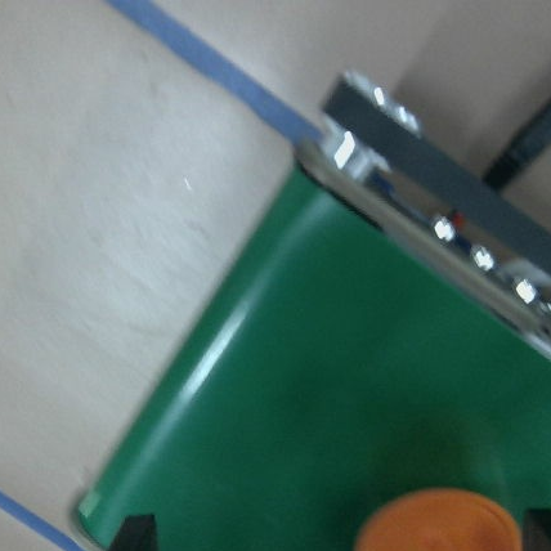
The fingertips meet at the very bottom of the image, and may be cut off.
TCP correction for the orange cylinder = 3 cm right / 2 cm down
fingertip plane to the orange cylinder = 2 cm
